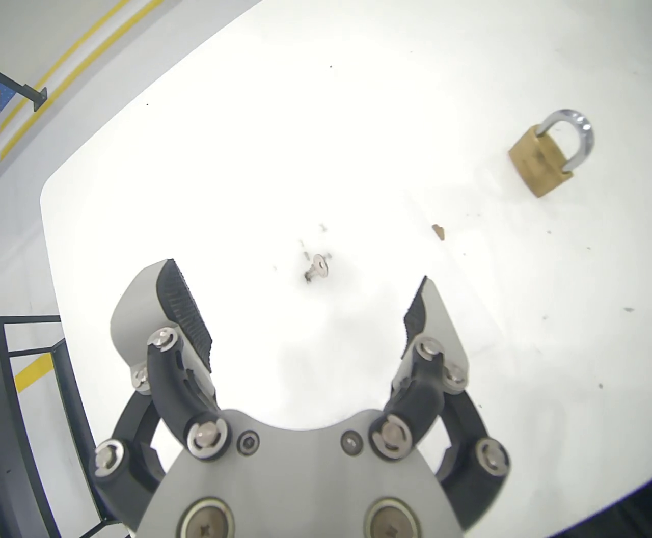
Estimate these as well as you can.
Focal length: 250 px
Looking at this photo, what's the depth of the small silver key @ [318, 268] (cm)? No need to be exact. Its depth is about 22 cm.
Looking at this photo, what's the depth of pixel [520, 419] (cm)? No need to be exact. Its depth is about 17 cm.
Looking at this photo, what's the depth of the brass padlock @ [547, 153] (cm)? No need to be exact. Its depth is about 16 cm.
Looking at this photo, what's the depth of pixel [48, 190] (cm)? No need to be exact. Its depth is about 33 cm.
